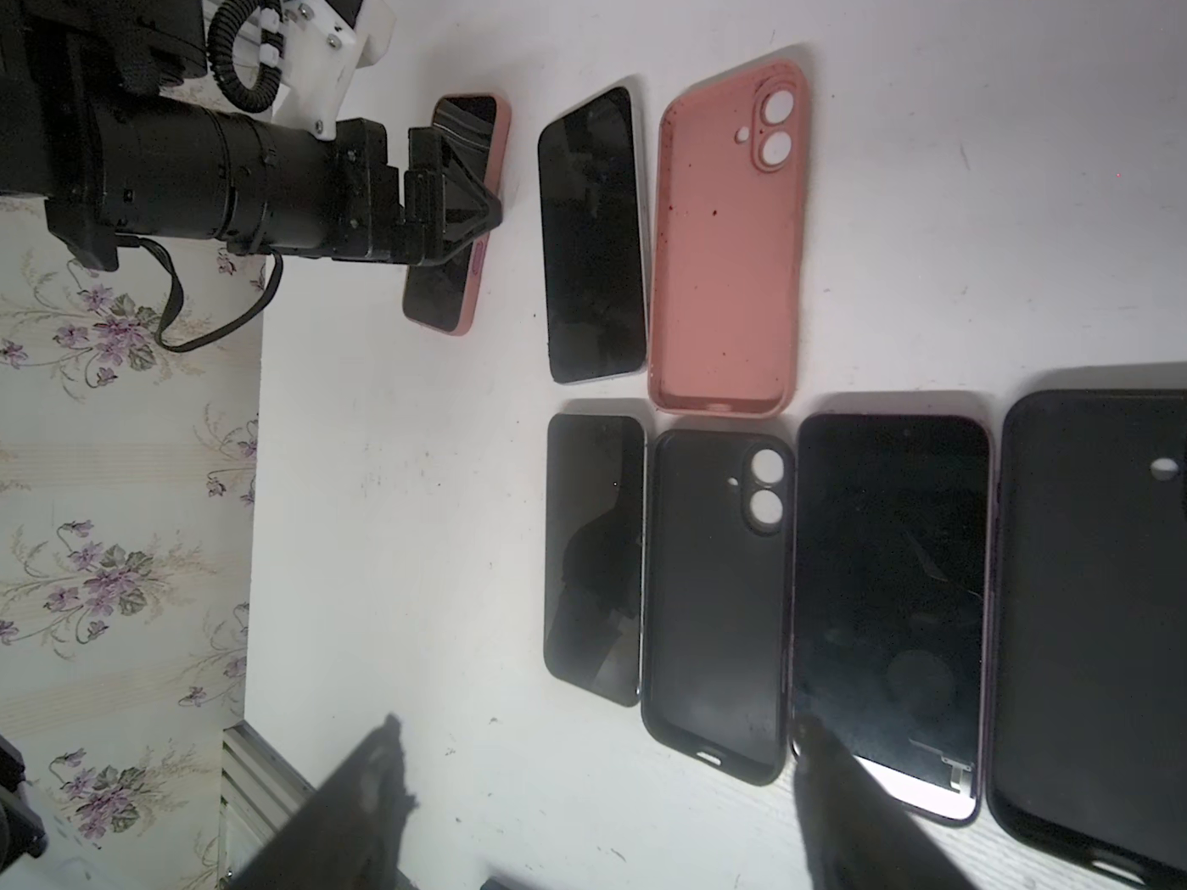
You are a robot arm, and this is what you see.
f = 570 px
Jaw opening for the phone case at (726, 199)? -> 7.6 cm
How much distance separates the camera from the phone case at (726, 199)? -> 28.4 cm
